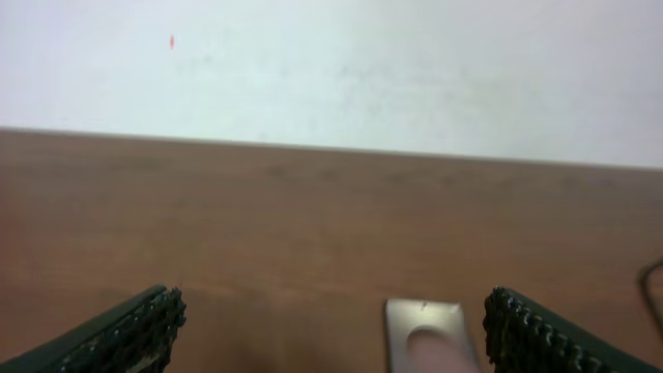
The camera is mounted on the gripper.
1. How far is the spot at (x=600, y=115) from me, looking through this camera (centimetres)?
63.9 centimeters
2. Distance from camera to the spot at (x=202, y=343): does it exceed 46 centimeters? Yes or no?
no
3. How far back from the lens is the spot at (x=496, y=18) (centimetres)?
53.7 centimeters
